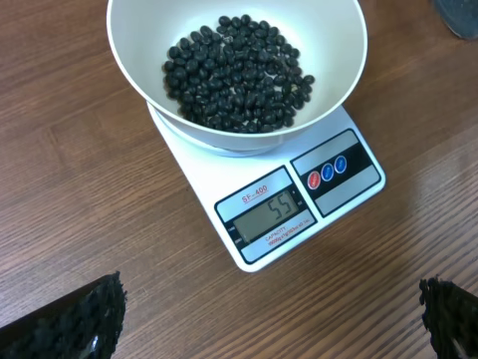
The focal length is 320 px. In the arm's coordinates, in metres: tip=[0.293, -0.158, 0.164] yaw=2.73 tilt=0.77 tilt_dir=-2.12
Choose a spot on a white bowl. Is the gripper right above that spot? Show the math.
White bowl: pixel (319, 24)
Spot straight below the gripper: (251, 286)
Gap right in the image ≈ 0.044 m
Gap up in the image ≈ 0.205 m
Image right, in the arm's axes = (cos(yaw), sin(yaw)) = (cos(2.73), sin(2.73)) = (-0.916, 0.400)
Image up, in the arm's axes = (-sin(yaw), cos(yaw)) = (-0.400, -0.916)
Move = gap right × image right + gap up × image up = 0.044 × (-0.916, 0.400) + 0.205 × (-0.400, -0.916) = (-0.122, -0.170) m
Goal = tip + move = (0.293, -0.158) + (-0.122, -0.170) = (0.171, -0.328) m
Distance to move = √((-0.122)² + (-0.170)²) = 0.209 m
Lined up (within 0.02 m)? 0.209 ≥ 0.02, so no
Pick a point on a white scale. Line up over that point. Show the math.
White scale: pixel (275, 194)
Spot straight below the gripper: (251, 286)
Gap right in the image ≈ 0.015 m
Gap up in the image ≈ 0.072 m
Image right, in the arm's axes = (cos(yaw), sin(yaw)) = (cos(2.73), sin(2.73)) = (-0.916, 0.400)
Image up, in the arm's axes = (-sin(yaw), cos(yaw)) = (-0.400, -0.916)
Move = gap right × image right + gap up × image up = 0.015 × (-0.916, 0.400) + 0.072 × (-0.400, -0.916) = (-0.043, -0.060) m
Goal = tip + move = (0.293, -0.158) + (-0.043, -0.060) = (0.250, -0.218) m
Distance to move = √((-0.043)² + (-0.060)²) = 0.074 m
Lined up before the move (within 0.02 m)? 0.074 ≥ 0.02, so no
